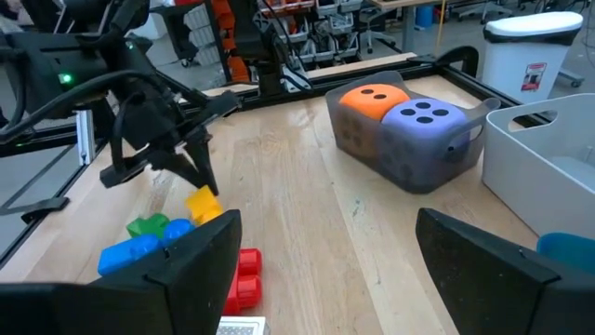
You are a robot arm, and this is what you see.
To bring the fingertips to the small green brick at <152, 226>, the gripper must move 174 mm to the left, 120 mm down and 193 mm forward.
For the fingertips to be even with the blue brick at <123, 254>, the arm must advance 155 mm.
Centering the tool tip on the blue brick at <123, 254> calls for a sideways translation of 188 mm to the left.
